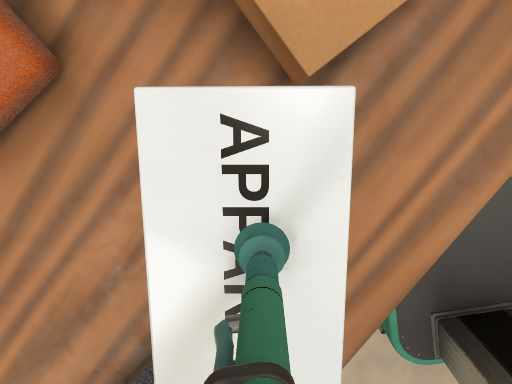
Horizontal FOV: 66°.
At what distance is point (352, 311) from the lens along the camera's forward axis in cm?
50.2

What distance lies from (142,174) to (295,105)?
9.3 cm

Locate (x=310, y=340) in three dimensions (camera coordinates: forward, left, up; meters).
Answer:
(0.242, -0.034, -0.092)

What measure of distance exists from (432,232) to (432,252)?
0.026 metres

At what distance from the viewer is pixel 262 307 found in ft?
0.481

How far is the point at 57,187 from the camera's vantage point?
0.470 m

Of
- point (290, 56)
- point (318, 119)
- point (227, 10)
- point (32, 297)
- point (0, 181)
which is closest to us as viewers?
point (318, 119)

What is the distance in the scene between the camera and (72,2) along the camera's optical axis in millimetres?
424

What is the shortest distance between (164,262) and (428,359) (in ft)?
3.727

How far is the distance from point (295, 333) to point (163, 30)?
0.347 metres

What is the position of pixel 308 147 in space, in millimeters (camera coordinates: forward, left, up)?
(216, -29, 25)

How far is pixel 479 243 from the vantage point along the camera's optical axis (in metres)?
1.044

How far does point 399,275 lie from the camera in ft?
1.606

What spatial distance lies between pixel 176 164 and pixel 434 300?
1.065 m

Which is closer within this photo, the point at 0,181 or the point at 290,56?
the point at 290,56

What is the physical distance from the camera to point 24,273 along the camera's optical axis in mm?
496

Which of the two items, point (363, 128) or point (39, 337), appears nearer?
point (363, 128)

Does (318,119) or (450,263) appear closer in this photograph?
(318,119)

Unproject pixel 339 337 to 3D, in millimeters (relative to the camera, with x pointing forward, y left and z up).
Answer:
(241, -51, -89)

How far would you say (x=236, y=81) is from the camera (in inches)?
17.32

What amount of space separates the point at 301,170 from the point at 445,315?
1056 millimetres

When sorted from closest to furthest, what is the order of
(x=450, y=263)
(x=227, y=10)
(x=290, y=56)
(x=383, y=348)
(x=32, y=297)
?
1. (x=290, y=56)
2. (x=227, y=10)
3. (x=32, y=297)
4. (x=450, y=263)
5. (x=383, y=348)

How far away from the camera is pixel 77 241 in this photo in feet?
1.592
